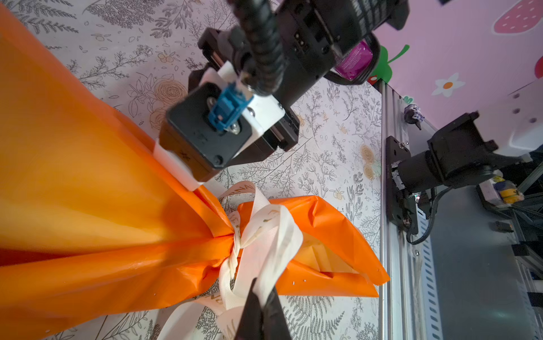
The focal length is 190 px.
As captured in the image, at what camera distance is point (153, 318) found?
0.16 metres

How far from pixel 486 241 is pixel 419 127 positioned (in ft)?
1.02

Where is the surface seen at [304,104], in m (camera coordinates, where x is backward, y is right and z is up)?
(-0.345, 0.075, 0.126)

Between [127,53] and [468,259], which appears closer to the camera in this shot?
[127,53]

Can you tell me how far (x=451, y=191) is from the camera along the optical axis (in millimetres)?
484

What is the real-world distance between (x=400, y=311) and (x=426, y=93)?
546mm

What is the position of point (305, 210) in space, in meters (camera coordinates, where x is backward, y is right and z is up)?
(-0.219, 0.048, -0.035)

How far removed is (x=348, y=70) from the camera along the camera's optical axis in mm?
434

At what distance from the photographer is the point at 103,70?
0.686 feet

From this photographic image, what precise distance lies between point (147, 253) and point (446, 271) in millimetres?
496

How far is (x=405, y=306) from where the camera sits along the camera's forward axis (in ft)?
0.93

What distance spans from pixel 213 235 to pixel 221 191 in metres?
0.08

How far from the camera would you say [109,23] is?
0.761 ft

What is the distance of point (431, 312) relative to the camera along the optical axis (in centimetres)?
30.1

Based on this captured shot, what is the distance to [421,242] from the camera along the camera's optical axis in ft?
1.05

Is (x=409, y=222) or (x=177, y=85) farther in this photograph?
(x=409, y=222)

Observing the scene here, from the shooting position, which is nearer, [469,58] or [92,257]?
[92,257]
